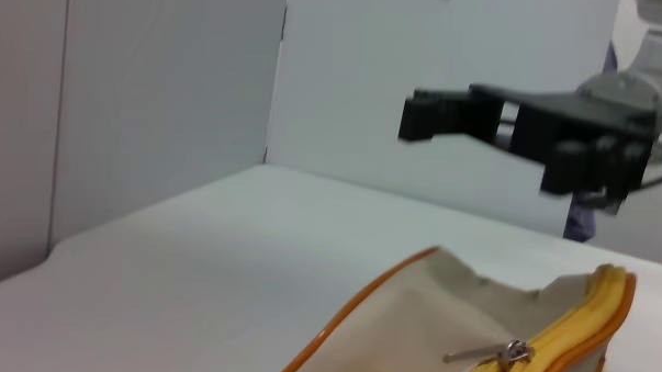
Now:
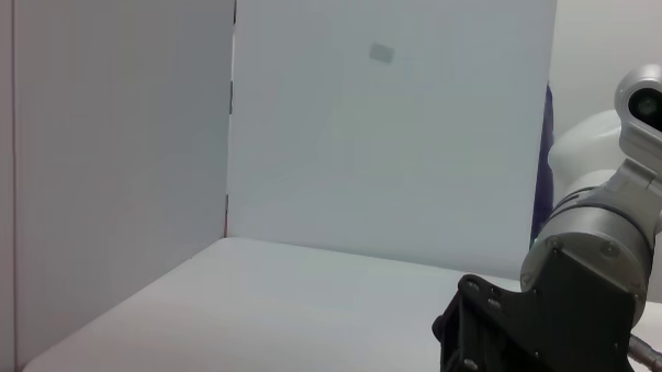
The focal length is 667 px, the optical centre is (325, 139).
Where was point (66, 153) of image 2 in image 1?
[114, 44]
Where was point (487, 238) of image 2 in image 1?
[527, 190]
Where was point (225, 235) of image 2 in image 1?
[264, 161]
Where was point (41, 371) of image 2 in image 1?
[73, 249]
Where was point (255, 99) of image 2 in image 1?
[306, 29]
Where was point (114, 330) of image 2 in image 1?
[147, 226]
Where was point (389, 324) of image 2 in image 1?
hidden
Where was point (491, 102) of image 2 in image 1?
[547, 50]
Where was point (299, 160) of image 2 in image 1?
[343, 94]
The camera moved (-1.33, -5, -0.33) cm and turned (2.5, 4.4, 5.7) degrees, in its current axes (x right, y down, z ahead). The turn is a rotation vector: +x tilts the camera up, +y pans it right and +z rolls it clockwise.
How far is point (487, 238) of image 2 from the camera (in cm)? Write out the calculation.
Match in image 1: (527, 190)
Lens distortion: small
Corrected for the turn = (527, 190) rotated by (-2.5, -4.4, -5.7) degrees = (478, 201)
Disparity in y = 201 − 238 = -37 px
Pixels from centre = 201 − 139 = 62 px
Depth = (focal length × move down − pixels from centre × move ahead) ÷ disparity = (667 × (-5) − 62 × (-0.33)) ÷ (-37) = (-3335 − (-20.46)) ÷ (-37) = -3314.54 ÷ (-37) = 89.6 cm
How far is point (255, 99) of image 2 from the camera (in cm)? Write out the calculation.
Match in image 1: (306, 29)
Lens distortion: small
Corrected for the turn = (306, 29) rotated by (-2.5, -4.4, -5.7) degrees = (245, 63)
Disparity in y = 63 − 99 = -36 px
Pixels from centre = 63 − 139 = -76 px
Depth = (focal length × move down − pixels from centre × move ahead) ÷ disparity = (667 × (-5) − (-76) × (-0.33)) ÷ (-36) = (-3335 − 25.08) ÷ (-36) = -3360.08 ÷ (-36) = 93.3 cm
